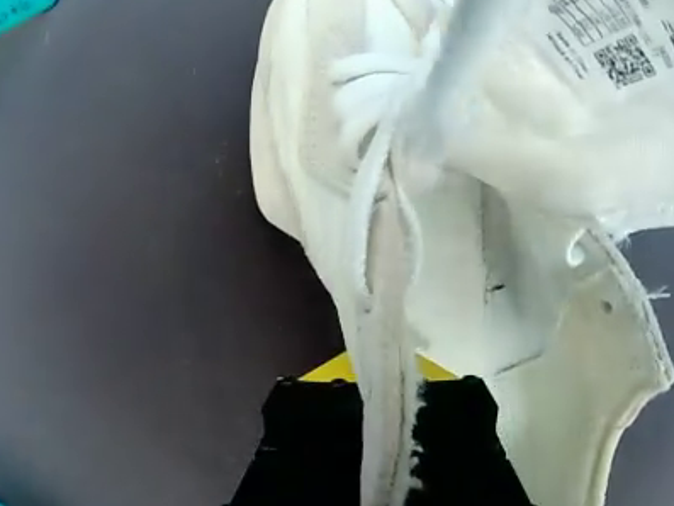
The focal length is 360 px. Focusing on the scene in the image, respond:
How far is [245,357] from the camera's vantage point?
0.165m

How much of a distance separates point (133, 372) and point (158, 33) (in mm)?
192

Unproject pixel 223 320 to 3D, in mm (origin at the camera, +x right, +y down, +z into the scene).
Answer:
(-55, 33, 165)

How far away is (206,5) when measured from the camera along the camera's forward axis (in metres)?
0.170

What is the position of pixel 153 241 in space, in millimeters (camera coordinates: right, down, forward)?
(-93, -3, 165)

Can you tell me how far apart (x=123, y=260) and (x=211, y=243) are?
52mm

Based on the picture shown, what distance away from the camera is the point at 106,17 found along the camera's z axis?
0.548 ft

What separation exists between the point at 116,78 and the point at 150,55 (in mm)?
25

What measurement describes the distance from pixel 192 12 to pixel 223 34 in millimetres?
31

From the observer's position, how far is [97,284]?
163 millimetres

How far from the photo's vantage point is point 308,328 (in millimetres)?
167

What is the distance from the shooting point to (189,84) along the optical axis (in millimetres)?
168

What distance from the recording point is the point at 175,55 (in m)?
0.168

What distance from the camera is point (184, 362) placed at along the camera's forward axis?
6.44 inches
